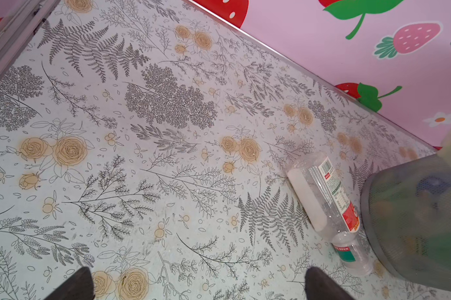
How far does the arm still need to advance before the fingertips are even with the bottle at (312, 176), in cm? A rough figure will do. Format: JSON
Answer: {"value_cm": 23}
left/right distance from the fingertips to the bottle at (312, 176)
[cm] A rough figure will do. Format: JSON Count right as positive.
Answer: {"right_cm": 18}
